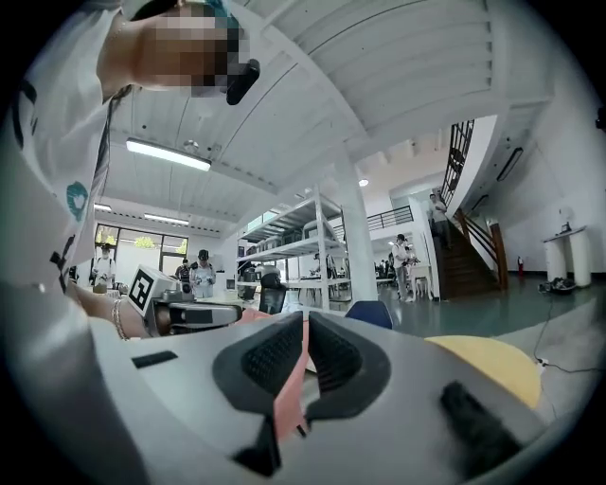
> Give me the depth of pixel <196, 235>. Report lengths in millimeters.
around 4457 millimeters
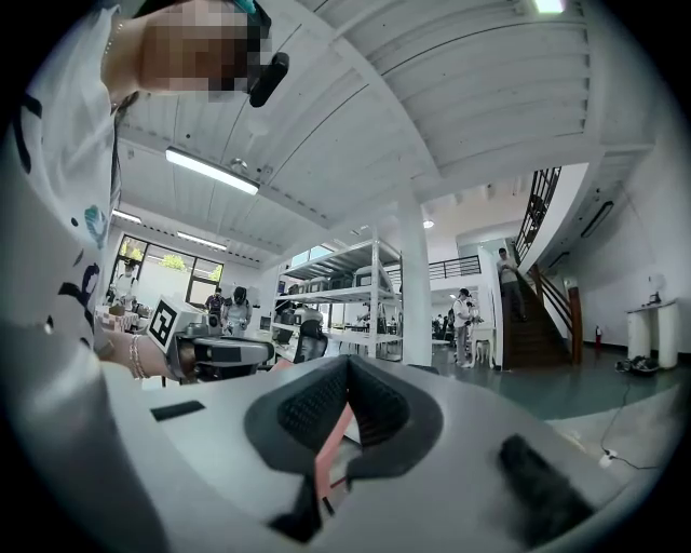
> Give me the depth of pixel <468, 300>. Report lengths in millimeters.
around 2864 millimeters
